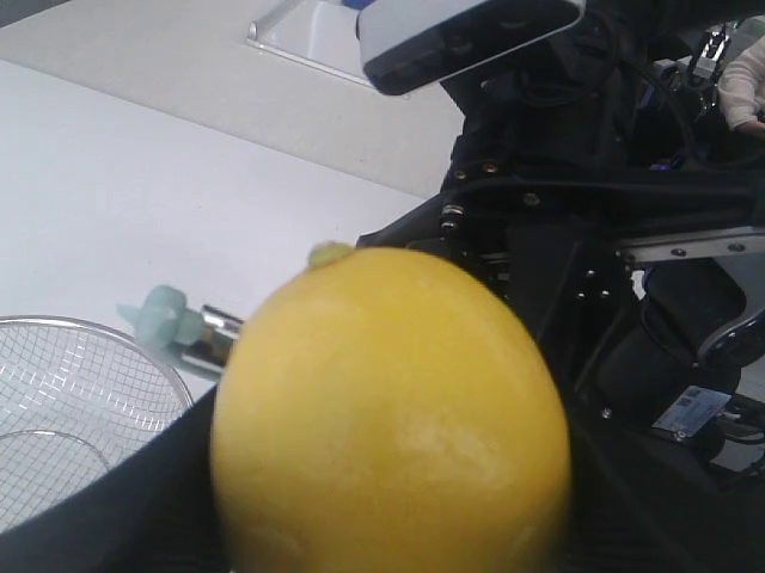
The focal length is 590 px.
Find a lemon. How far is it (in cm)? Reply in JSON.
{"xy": [390, 412], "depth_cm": 7.6}
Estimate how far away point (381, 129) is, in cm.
91.2
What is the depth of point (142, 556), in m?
0.06
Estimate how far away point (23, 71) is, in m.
0.77
